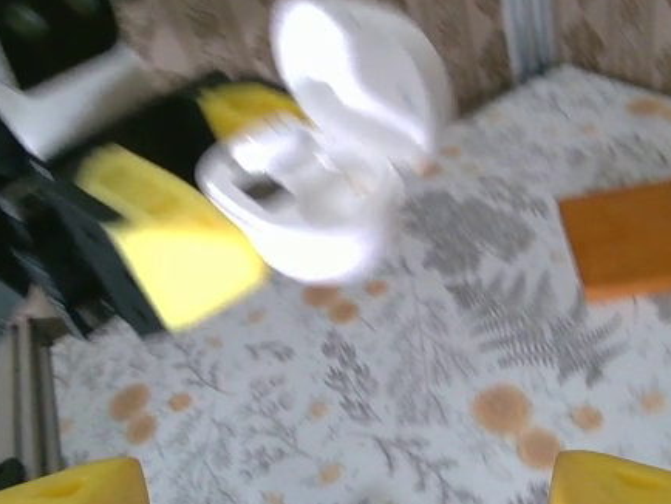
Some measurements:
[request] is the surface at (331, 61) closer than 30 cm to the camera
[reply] Yes.
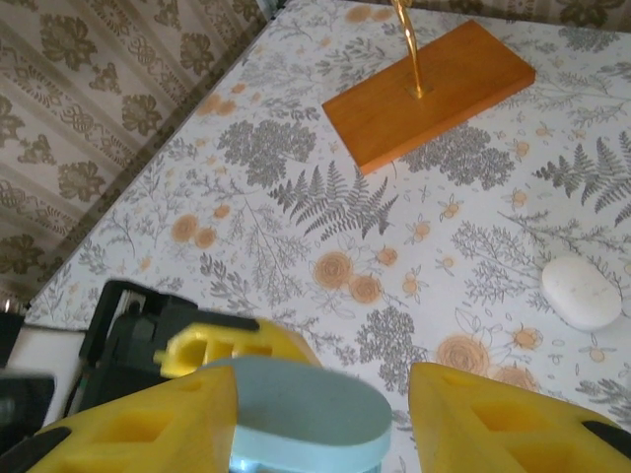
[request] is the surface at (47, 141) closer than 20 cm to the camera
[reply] No.
